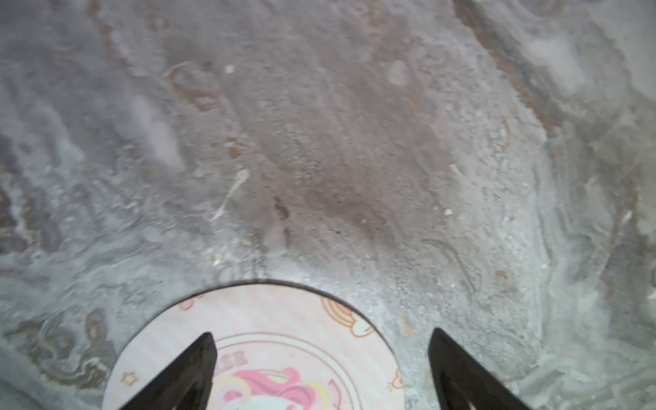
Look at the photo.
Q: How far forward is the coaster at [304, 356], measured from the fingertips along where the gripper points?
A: 20 mm.
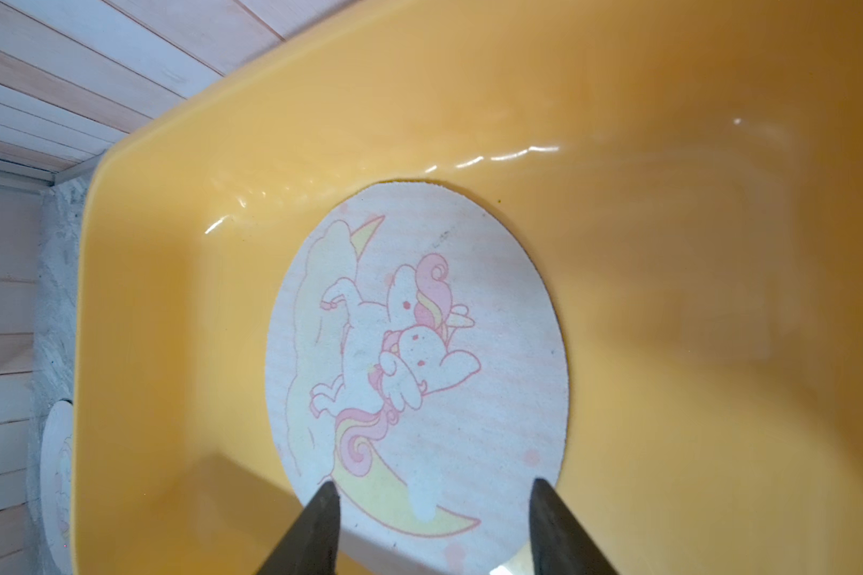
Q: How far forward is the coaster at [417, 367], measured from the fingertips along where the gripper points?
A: 76 mm.
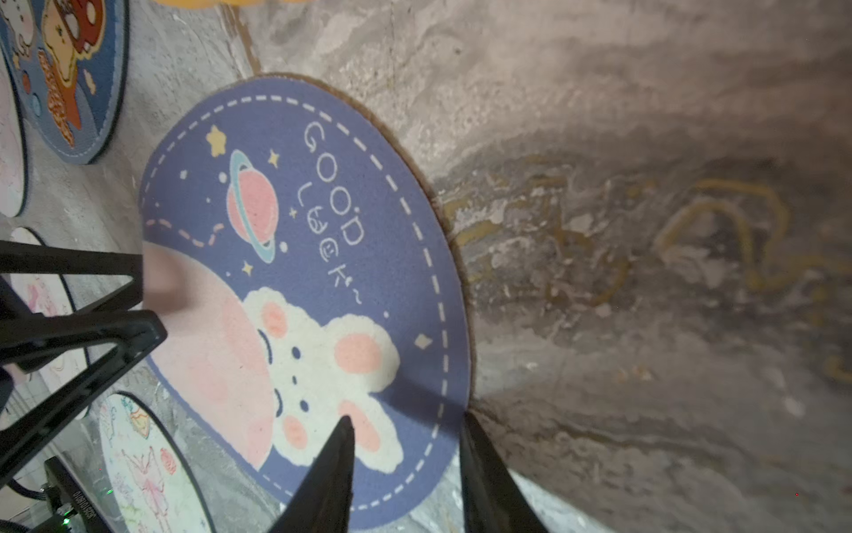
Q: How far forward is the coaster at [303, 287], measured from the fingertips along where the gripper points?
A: 40 mm.
